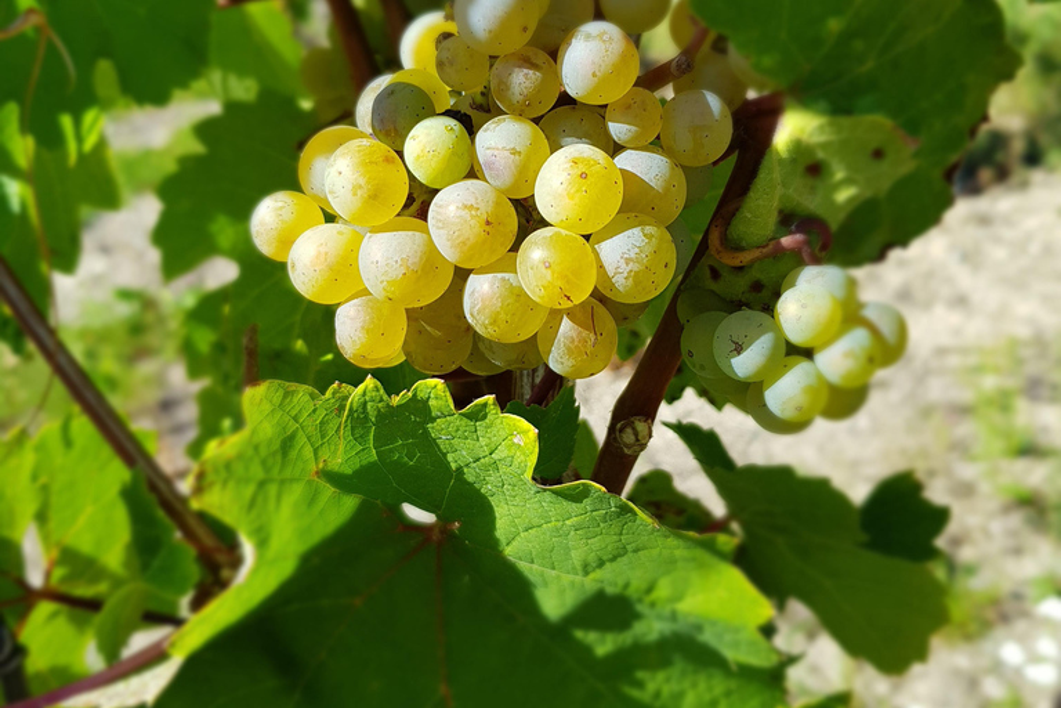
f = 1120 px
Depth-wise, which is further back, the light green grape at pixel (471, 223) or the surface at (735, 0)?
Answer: the surface at (735, 0)
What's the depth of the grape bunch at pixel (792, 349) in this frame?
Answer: around 189 millimeters
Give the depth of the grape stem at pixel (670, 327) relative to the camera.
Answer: around 194 millimeters
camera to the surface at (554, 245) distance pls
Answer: around 171 millimeters
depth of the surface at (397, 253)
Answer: around 175 millimeters
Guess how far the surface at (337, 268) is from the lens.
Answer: around 183 millimeters
